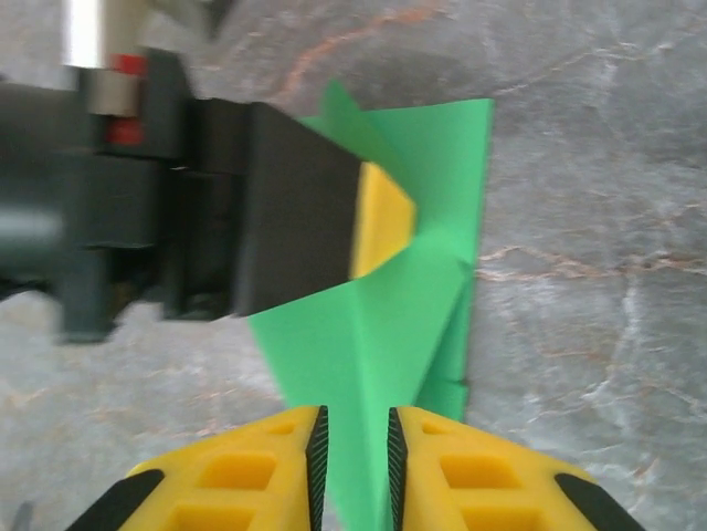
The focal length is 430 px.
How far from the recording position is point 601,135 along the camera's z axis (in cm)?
12.8

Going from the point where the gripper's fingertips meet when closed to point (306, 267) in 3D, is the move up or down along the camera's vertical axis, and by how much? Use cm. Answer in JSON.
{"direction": "up", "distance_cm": 3.4}

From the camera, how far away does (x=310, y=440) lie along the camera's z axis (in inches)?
3.03

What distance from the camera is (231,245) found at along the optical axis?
0.123m

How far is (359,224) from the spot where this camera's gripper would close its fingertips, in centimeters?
5.9

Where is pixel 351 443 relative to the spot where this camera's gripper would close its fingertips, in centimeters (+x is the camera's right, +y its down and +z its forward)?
(-0.3, 3.9, 8.4)

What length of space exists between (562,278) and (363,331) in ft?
0.252

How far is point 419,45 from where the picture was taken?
161 millimetres

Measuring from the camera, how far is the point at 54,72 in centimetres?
34.1

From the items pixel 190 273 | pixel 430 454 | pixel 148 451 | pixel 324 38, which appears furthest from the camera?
pixel 148 451

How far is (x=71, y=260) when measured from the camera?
8.9cm

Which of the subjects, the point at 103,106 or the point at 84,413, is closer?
the point at 103,106

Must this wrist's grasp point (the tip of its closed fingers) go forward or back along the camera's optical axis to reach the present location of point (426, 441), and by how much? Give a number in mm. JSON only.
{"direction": "back", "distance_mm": 20}

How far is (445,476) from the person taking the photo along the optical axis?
2.70 inches

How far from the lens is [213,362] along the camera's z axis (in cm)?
22.9

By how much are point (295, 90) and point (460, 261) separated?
111mm

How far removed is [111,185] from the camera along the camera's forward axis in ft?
0.293

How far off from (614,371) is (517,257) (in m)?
0.044

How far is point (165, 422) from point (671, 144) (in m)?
0.275

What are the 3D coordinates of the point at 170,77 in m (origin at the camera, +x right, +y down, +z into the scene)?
(-0.041, -0.040, 0.094)

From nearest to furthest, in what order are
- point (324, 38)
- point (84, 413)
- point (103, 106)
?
1. point (103, 106)
2. point (324, 38)
3. point (84, 413)

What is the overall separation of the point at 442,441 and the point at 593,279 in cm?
8.3

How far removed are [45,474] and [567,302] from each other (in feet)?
1.382

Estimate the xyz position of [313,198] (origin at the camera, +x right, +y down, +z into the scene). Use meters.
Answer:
(-0.013, -0.018, 0.123)

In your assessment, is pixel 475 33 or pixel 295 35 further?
pixel 295 35

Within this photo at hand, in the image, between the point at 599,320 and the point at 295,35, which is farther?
the point at 295,35

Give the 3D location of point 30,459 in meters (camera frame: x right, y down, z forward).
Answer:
(-0.283, 0.171, 0.370)
